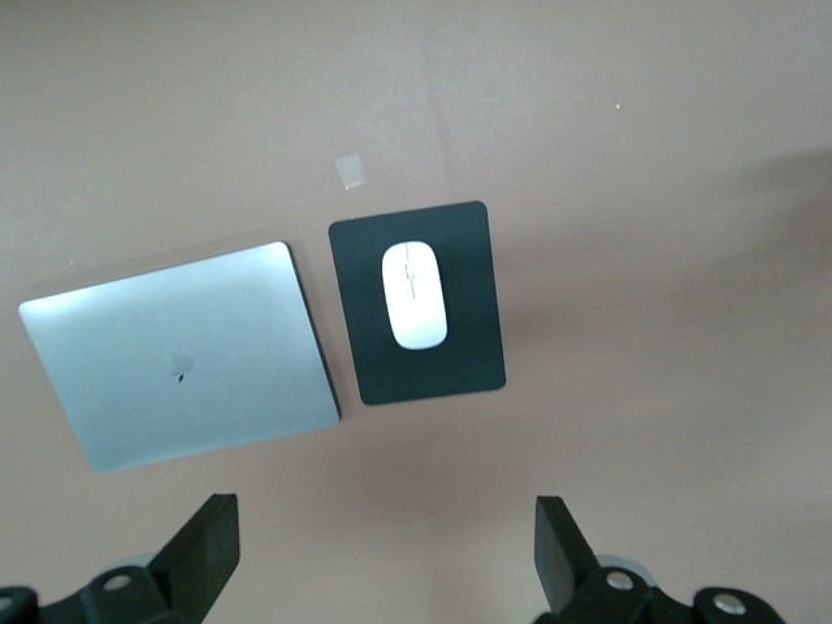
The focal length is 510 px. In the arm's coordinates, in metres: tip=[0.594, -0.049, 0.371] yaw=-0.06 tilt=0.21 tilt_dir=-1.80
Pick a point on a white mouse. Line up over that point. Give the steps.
White mouse: pixel (414, 299)
Going straight down, the gripper lands at: (421, 274)
Error right in the image ≈ -0.008 m
Error up in the image ≈ -0.026 m
Image right, in the arm's axes = (cos(yaw), sin(yaw)) = (cos(-0.06), sin(-0.06)) = (0.998, -0.060)
Image up, in the arm's axes = (-sin(yaw), cos(yaw)) = (0.060, 0.998)
Move = error right · image right + error up · image up = -0.008 · (0.998, -0.060) + (-0.026) · (0.060, 0.998) = (-0.010, -0.025) m
New position = tip + move = (0.594, -0.049) + (-0.010, -0.025) = (0.584, -0.074) m
Distance to move = √((-0.010)² + (-0.025)²) = 0.027 m
Lined up already (within 0.02 m)? 0.027 ≥ 0.02, so no
